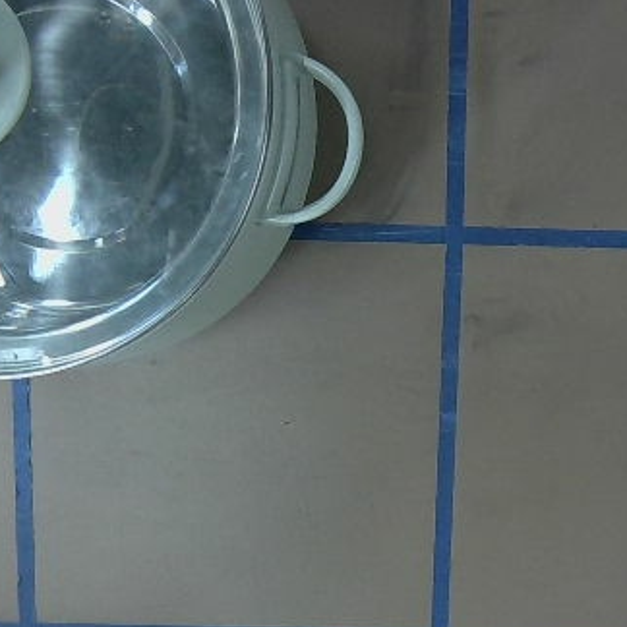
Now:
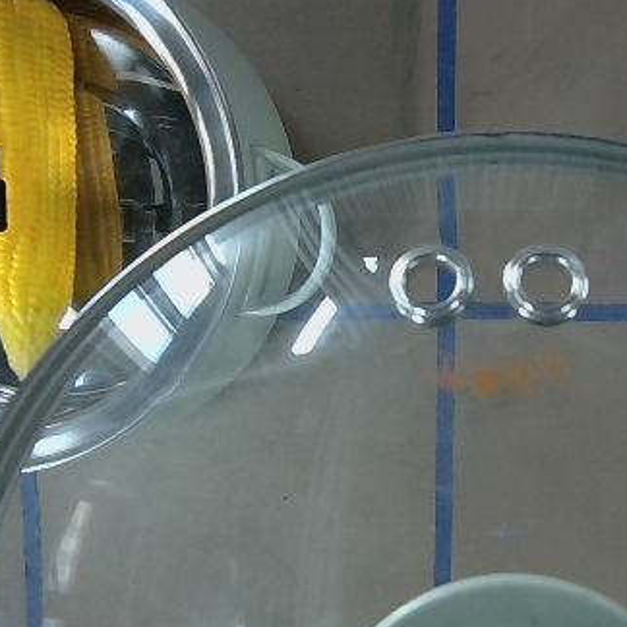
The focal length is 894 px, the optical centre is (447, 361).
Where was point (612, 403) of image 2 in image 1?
[619, 331]
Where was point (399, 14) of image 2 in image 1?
out of view
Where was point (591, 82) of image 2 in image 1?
[606, 5]
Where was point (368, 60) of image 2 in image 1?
out of view
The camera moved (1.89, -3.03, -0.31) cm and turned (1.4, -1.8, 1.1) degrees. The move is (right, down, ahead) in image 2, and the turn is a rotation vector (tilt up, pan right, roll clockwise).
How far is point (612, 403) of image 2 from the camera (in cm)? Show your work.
In image 1: (619, 331)
Lens distortion: small
With the camera's turn undone = (619, 331) rotated by (-1.4, 1.8, -1.1) degrees = (648, 349)
Shift in y = 349 - 403 = -54 px
Pixels from centre = 349 - 361 = -12 px
Depth = (focal length × move down - pixels from centre × move ahead) / shift = (894 × (-3.03) - (-12) × (-0.31)) / (-54) = (-2708.82 - 3.72) / (-54) = -2712.54 / (-54) = 50.2 cm
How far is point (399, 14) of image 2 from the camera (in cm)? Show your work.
In image 1: out of view, so can't triangulate
Estimated depth ≈ 48.7 cm
